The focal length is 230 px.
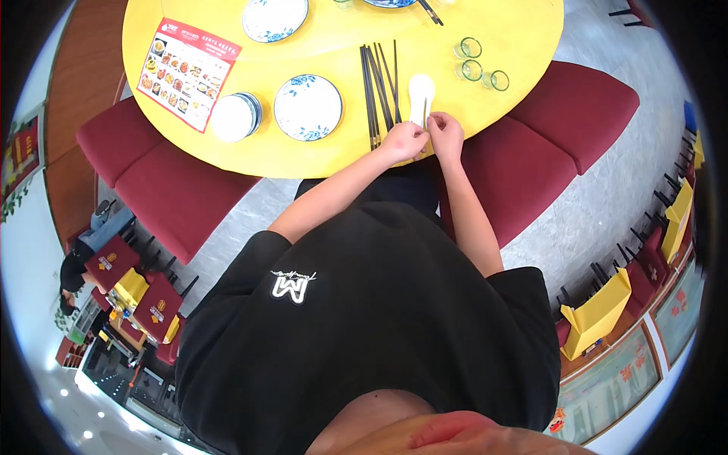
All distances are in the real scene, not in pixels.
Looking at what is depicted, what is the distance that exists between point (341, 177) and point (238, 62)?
438mm

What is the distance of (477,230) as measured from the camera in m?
0.384

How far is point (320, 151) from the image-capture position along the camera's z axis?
1.870 feet

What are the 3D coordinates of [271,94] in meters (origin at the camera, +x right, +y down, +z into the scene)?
(-0.208, -0.313, 0.489)

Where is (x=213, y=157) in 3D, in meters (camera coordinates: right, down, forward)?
(-0.424, -0.189, 0.583)

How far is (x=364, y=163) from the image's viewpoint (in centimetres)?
39.5

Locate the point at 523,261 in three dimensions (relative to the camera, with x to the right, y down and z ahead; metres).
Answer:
(1.384, 0.340, 1.540)

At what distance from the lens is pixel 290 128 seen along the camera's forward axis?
52.2cm

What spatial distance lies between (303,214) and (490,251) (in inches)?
12.88

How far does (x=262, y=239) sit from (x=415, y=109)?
43.8 cm

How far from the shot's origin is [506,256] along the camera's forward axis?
1587 mm

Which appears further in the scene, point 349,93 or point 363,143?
point 363,143

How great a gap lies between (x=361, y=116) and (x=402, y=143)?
167mm

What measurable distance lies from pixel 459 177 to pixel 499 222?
0.143 meters

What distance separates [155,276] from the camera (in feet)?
4.801

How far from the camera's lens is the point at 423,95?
466 millimetres

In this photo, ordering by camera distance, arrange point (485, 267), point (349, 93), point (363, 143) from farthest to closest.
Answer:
point (363, 143) > point (349, 93) > point (485, 267)

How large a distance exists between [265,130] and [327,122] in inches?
6.78

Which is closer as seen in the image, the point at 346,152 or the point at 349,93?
the point at 349,93

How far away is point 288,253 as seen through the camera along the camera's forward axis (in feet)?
0.927

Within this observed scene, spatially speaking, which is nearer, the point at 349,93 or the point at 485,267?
the point at 485,267

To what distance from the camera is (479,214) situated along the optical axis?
1.307 ft

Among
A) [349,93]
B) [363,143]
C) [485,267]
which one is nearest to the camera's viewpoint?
[485,267]
